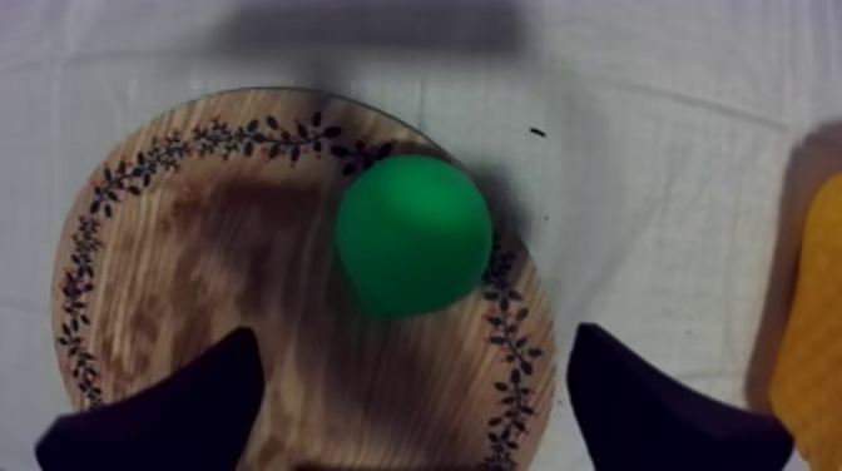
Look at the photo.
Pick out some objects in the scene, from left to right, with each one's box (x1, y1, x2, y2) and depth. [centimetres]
1. round wooden plate: [53, 89, 555, 470], 23.4 cm
2. green ball: [336, 155, 492, 319], 17.5 cm
3. yellow textured object: [771, 175, 842, 471], 22.6 cm

